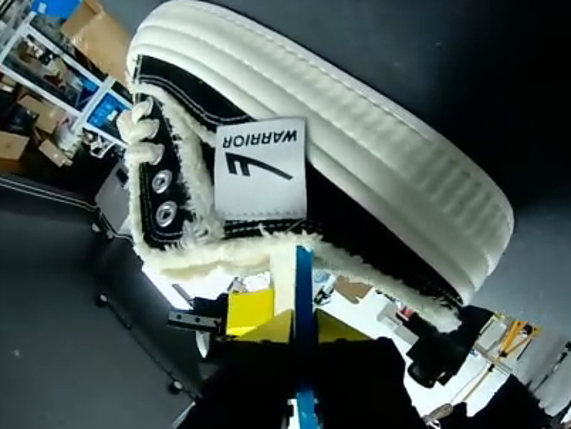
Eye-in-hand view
the shoe near [294, 189] camera depth (millimetres): 103
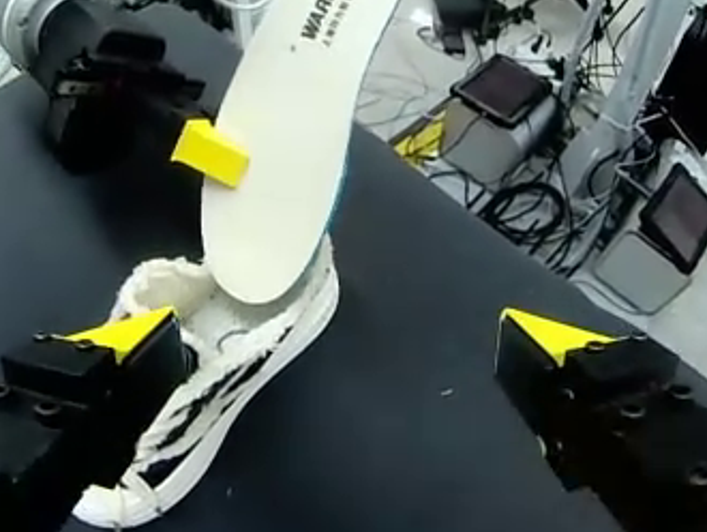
the insole near [301, 93] camera depth (millimetres): 223
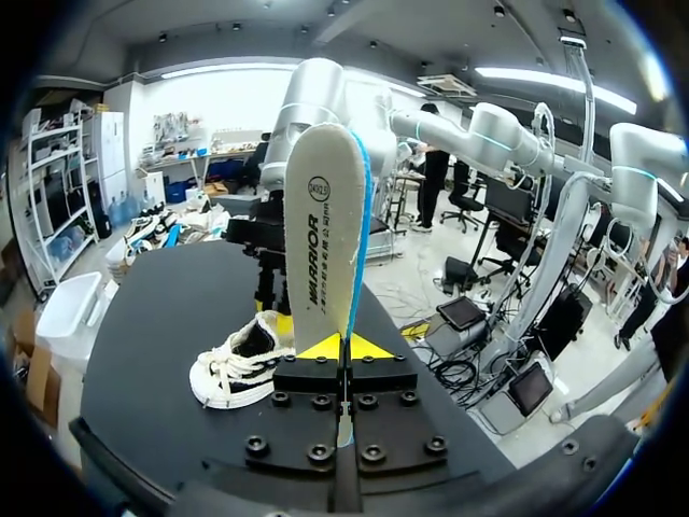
the point at [218, 140] camera depth (millimetres): 3431
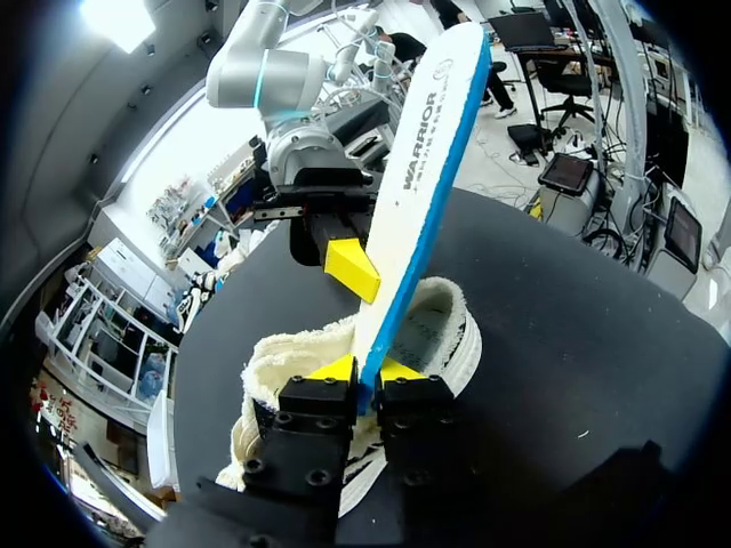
the insole near [428, 137] camera depth (millimetres): 87
